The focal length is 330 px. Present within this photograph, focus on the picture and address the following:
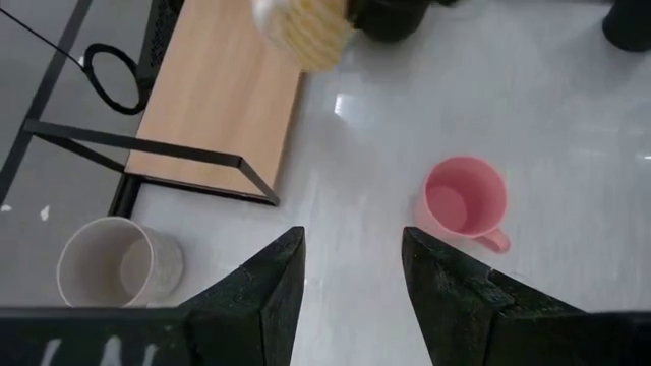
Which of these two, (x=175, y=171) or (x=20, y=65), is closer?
(x=175, y=171)

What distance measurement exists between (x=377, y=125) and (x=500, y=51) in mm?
227

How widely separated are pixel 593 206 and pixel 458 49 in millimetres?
290

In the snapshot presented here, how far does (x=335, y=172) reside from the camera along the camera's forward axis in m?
0.457

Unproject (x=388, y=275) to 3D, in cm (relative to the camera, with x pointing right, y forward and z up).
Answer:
(7.6, 41.8, -11.3)

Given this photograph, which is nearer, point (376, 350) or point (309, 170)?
point (376, 350)

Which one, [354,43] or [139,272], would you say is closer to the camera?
[139,272]

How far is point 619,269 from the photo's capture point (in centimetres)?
40.8

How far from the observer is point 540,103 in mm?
471

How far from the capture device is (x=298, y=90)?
445 millimetres

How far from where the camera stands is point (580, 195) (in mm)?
434

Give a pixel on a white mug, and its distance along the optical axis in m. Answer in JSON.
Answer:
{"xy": [120, 263], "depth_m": 0.419}

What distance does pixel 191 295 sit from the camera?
0.422 meters

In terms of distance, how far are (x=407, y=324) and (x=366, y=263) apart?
8.7 cm

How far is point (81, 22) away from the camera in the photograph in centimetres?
157.6

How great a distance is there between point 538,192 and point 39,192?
175.6 centimetres

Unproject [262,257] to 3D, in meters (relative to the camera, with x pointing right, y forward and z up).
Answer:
(-0.016, 0.081, -0.018)

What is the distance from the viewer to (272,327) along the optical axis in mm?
64
